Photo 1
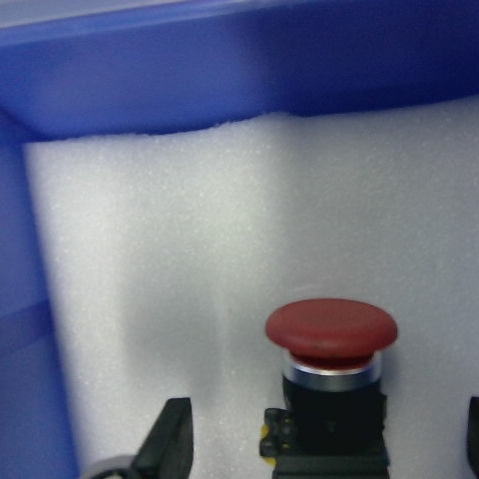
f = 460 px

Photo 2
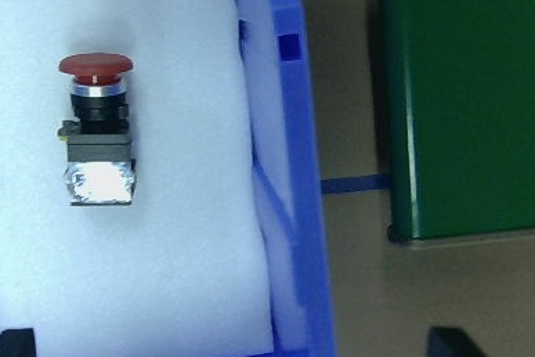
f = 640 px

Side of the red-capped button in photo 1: right.
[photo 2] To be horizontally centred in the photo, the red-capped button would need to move right.
